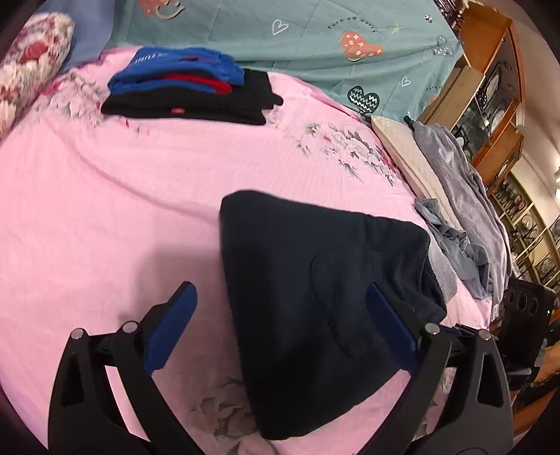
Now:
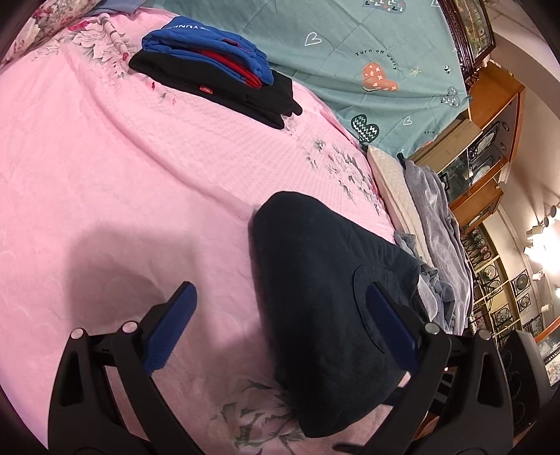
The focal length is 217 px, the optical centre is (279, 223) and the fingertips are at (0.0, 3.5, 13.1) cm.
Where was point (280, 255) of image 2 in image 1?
[243, 257]
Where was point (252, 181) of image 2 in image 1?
[232, 186]
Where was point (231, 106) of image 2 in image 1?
[207, 118]
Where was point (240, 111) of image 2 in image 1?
[218, 119]
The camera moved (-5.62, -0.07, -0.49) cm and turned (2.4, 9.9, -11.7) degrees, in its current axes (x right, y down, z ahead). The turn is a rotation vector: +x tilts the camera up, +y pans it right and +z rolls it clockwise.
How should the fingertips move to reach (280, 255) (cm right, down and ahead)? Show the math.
In image 1: (243, 257)
Lens distortion: small
Without the rotation = (243, 257) rotated by (-2.4, -9.9, 11.7) degrees = (195, 256)
Shift in x = 195 - 280 = -85 px
Pixels from centre = 195 - 279 = -84 px
Depth = (focal length * move right - pixels from centre * move ahead) / shift = (217 * (-5.62) - (-84) * (-0.49)) / (-85) = (-1219.54 - 41.16) / (-85) = -1260.7 / (-85) = 14.8 cm
Right of the camera = (x - centre x) * depth / focal length = (280 - 279) * 14.8 / 217 = 0.1 cm
Down from the camera = (y - centre y) * depth / focal length = (255 - 223) * 14.8 / 217 = 2.2 cm
Offset = (right, down, depth) - fingertips = (0.1, 2.2, 14.8) - (0.0, 3.5, 13.1) = (0.1, -1.3, 1.7) cm
Would the fingertips close on that exact spot? no
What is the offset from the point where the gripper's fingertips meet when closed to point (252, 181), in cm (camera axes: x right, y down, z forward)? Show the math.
In image 1: (232, 186)
Lens distortion: small
Without the rotation = (232, 186) rotated by (-2.4, -9.9, 11.7) degrees = (200, 181)
Shift in x = 200 - 252 = -52 px
Pixels from centre = 200 - 279 = -79 px
Depth = (focal length * move right - pixels from centre * move ahead) / shift = (217 * (-5.62) - (-79) * (-0.49)) / (-52) = (-1219.54 - 38.71) / (-52) = -1258.25 / (-52) = 24.2 cm
Right of the camera = (x - centre x) * depth / focal length = (252 - 279) * 24.2 / 217 = -3.0 cm
Down from the camera = (y - centre y) * depth / focal length = (181 - 223) * 24.2 / 217 = -4.7 cm
Offset = (right, down, depth) - fingertips = (-3.0, -4.7, 24.2) - (0.0, 3.5, 13.1) = (-3.0, -8.2, 11.1) cm
Would the fingertips close on that exact spot? no
